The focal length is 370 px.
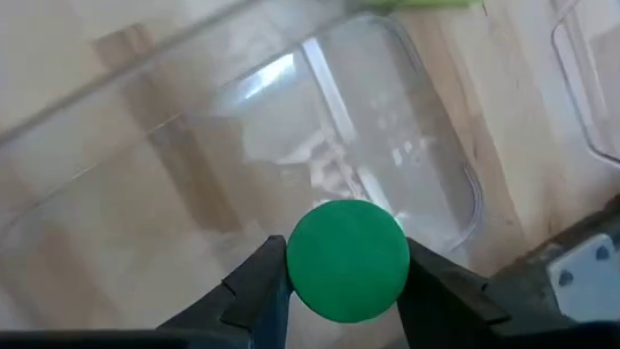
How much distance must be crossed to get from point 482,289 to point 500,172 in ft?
0.596

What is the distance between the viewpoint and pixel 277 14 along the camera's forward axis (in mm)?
187

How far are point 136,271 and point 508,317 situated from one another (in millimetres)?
171

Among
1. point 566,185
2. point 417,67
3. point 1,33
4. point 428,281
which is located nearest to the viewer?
point 428,281

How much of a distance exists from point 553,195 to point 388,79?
0.456ft

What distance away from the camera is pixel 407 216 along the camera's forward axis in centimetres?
21.7

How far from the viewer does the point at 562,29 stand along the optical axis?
9.12 inches

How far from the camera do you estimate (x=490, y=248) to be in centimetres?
23.5

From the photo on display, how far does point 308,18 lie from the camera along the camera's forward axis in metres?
0.191

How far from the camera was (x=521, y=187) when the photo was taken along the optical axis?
236mm

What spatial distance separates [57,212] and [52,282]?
0.110 feet

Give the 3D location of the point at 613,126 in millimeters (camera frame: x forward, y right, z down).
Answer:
(250, 203, -32)

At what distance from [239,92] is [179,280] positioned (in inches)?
3.91

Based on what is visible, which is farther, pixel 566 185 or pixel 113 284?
pixel 566 185

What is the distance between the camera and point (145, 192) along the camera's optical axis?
0.179m

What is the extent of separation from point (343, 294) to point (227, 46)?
13.8 centimetres

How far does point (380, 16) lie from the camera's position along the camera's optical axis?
0.660ft

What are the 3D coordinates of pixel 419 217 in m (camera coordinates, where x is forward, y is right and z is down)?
(0.219, 0.064, 0.025)

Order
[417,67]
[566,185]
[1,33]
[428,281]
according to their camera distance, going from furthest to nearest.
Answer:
1. [566,185]
2. [417,67]
3. [1,33]
4. [428,281]

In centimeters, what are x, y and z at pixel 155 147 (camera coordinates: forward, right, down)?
(17.9, -7.4, -1.3)

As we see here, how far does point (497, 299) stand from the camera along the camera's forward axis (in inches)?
2.65

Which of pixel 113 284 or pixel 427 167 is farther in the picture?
pixel 427 167

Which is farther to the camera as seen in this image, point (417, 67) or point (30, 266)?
point (417, 67)
